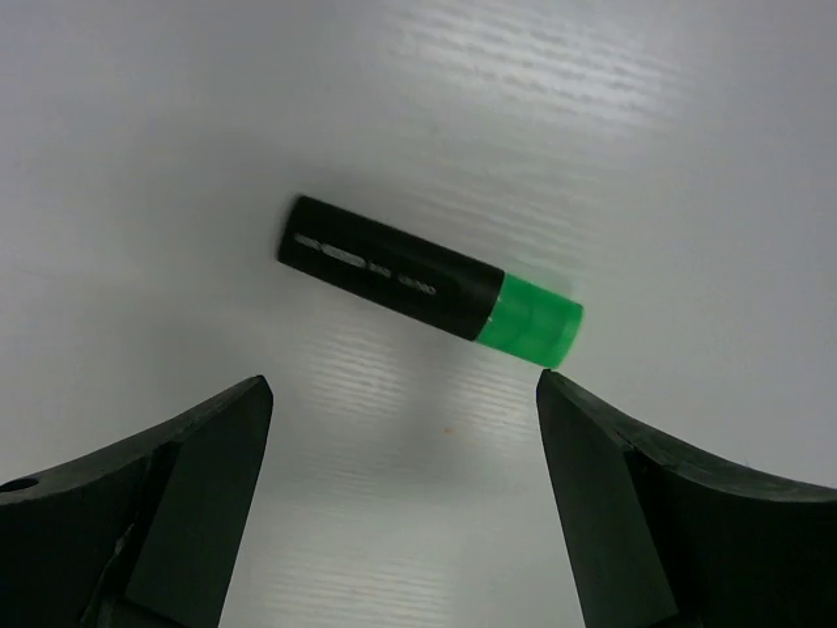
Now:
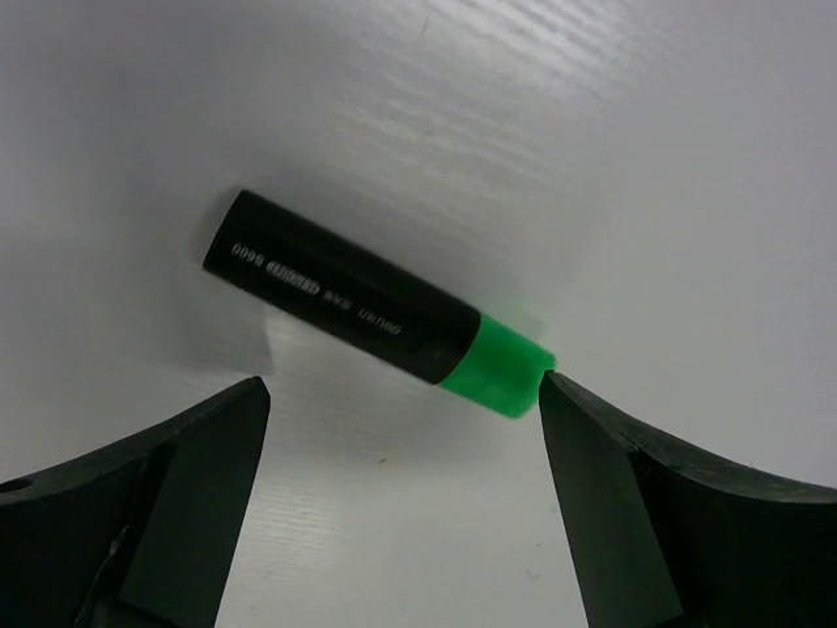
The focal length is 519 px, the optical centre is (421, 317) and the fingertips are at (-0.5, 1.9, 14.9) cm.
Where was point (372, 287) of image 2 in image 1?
[408, 258]
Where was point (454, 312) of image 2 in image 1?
[478, 271]
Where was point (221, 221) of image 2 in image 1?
[287, 221]
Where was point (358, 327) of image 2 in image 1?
[401, 293]
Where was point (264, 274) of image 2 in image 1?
[322, 256]
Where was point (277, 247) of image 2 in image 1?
[329, 234]
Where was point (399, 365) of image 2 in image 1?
[441, 327]
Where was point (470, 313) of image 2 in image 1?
[492, 271]
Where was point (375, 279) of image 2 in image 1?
[409, 251]
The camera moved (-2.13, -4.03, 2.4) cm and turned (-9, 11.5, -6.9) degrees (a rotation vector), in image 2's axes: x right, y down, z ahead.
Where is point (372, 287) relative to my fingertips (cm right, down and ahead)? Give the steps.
In image 1: (408, 258)
Lens distortion: small
Without the rotation = (408, 258) rotated by (9, -11.5, 6.9) degrees = (313, 163)
Parallax in y = 163 − 287 = -124 px
Pixels from centre = 163 − 317 = -154 px
Depth = (focal length × move down − pixels from centre × move ahead) ÷ parallax = (519 × (-4.03) − (-154) × 2.4) ÷ (-124) = (-2091.57 − (-369.6)) ÷ (-124) = -1721.97 ÷ (-124) = 13.9 cm
Right of the camera = (x − centre x) × depth ÷ focal length = (372 − 421) × 13.9 ÷ 519 = -1.3 cm
Down from the camera = (y − centre y) × depth ÷ focal length = (287 − 317) × 13.9 ÷ 519 = -0.8 cm
From the fingertips = (right, down, depth) − fingertips = (-1.3, -0.8, 13.9) − (-0.5, 1.9, 14.9) = (-0.8, -2.7, -1.0) cm
Between the fingers? no
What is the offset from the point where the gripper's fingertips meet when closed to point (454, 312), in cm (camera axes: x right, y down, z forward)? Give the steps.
In image 1: (478, 271)
Lens distortion: small
Without the rotation = (478, 271) rotated by (9, -11.5, 6.9) degrees = (384, 188)
Parallax in y = 188 − 312 = -124 px
Pixels from centre = 188 − 317 = -129 px
Depth = (focal length × move down − pixels from centre × move ahead) ÷ parallax = (519 × (-4.03) − (-129) × 2.4) ÷ (-124) = (-2091.57 − (-309.6)) ÷ (-124) = -1781.97 ÷ (-124) = 14.4 cm
Right of the camera = (x − centre x) × depth ÷ focal length = (454 − 421) × 14.4 ÷ 519 = 0.9 cm
Down from the camera = (y − centre y) × depth ÷ focal length = (312 − 317) × 14.4 ÷ 519 = -0.1 cm
From the fingertips = (right, down, depth) − fingertips = (0.9, -0.1, 14.4) − (-0.5, 1.9, 14.9) = (1.4, -2.0, -0.5) cm
Between the fingers? maybe
